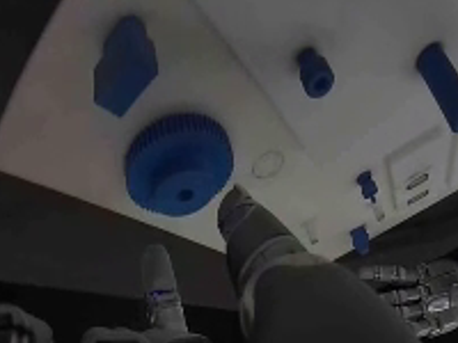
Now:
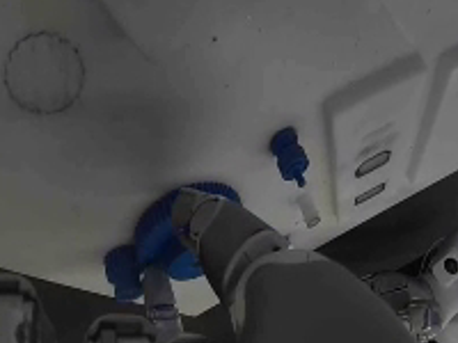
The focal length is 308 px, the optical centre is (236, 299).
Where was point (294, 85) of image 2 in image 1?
[370, 153]
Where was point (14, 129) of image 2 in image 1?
[243, 181]
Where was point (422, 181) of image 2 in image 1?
[455, 186]
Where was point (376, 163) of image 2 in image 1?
[419, 181]
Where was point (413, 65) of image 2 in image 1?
[436, 131]
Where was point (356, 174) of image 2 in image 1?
[407, 188]
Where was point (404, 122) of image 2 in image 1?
[435, 158]
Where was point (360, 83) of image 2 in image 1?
[405, 145]
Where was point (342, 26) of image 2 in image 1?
[393, 127]
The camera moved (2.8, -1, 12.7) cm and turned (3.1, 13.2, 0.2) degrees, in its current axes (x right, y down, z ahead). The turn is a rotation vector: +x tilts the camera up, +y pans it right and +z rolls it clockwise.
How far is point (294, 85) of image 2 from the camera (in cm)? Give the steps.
Same point in image 1: (370, 153)
Lens distortion: too large to triangulate
Depth ~ 10.9 cm
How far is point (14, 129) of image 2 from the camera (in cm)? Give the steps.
Same point in image 1: (243, 181)
Lens distortion: too large to triangulate
Depth ~ 7.7 cm
